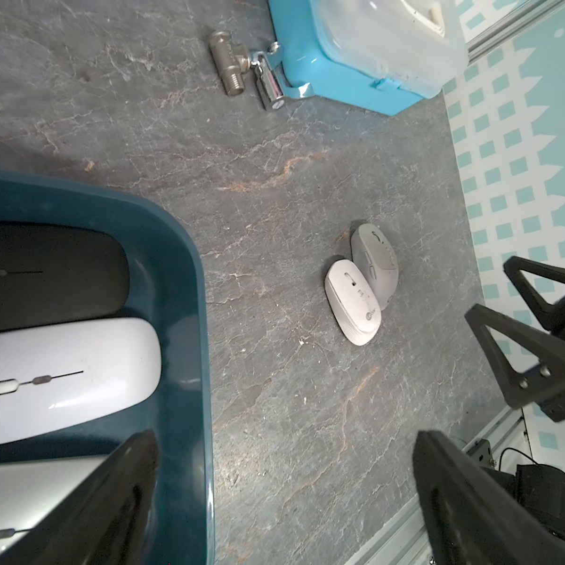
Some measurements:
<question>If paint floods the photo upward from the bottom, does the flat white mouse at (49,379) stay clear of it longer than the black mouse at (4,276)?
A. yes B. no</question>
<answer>B. no</answer>
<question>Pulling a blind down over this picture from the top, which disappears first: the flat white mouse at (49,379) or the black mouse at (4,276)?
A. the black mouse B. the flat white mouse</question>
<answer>A. the black mouse</answer>
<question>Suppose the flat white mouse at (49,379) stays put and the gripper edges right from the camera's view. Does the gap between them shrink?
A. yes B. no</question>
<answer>B. no</answer>
